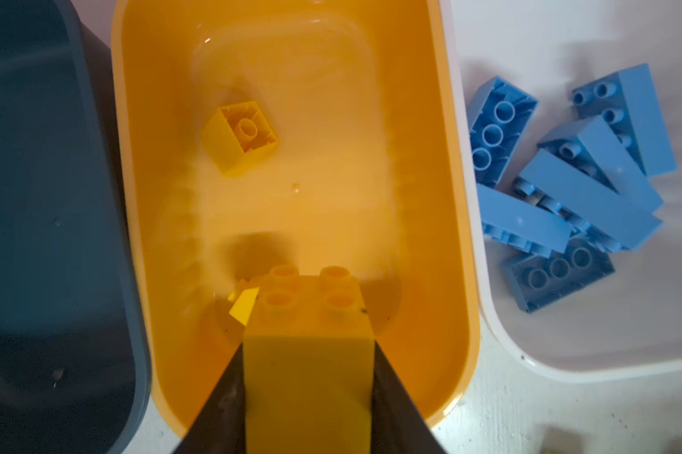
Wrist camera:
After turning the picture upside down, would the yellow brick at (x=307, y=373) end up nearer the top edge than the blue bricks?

yes

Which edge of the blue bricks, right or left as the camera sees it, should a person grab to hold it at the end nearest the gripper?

left

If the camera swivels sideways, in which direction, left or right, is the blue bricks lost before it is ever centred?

left

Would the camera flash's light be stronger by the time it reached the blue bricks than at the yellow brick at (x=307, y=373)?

no

